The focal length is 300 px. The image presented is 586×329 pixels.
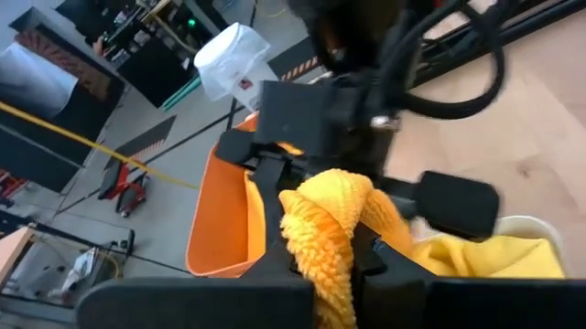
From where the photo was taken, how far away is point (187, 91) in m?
3.916

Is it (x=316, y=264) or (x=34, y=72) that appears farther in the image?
(x=34, y=72)

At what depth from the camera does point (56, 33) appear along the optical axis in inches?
179.44

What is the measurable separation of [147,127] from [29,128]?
1737 mm

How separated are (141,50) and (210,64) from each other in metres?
2.205

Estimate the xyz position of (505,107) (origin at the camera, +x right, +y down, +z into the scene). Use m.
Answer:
(0.281, -0.081, 0.392)

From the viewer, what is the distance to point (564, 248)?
28.2 cm

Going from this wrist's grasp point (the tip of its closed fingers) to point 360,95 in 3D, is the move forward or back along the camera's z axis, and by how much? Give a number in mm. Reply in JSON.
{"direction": "forward", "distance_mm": 24}

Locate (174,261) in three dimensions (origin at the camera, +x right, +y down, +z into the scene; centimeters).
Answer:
(-87.0, 67.8, 212.4)

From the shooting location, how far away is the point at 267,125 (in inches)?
5.92

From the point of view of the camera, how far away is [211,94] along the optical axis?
2.377 meters

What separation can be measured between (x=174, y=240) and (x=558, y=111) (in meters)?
2.365

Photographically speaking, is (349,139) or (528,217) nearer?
(349,139)

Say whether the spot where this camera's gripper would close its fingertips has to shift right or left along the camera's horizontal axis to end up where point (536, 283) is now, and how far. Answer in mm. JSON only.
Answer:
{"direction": "right", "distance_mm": 18}

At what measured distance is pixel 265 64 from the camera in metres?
2.233

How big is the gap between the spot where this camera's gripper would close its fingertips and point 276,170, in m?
0.095

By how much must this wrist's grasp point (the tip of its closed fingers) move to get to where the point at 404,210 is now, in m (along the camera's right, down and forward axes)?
(0.047, 0.004, 0.047)

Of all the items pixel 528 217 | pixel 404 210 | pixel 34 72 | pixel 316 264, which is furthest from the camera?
pixel 34 72

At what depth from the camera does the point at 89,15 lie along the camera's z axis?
3553 millimetres

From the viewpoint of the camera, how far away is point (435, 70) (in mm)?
486

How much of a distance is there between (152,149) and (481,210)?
392.2 centimetres

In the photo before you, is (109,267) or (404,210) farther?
(109,267)

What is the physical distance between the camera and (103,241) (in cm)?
286.4

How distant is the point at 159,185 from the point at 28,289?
143.3 centimetres

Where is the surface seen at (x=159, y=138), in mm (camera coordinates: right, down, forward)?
(-1671, -361, 3645)

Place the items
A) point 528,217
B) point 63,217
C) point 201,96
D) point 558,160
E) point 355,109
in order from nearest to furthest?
point 355,109 < point 528,217 < point 558,160 < point 201,96 < point 63,217

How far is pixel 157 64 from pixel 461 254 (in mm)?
4300
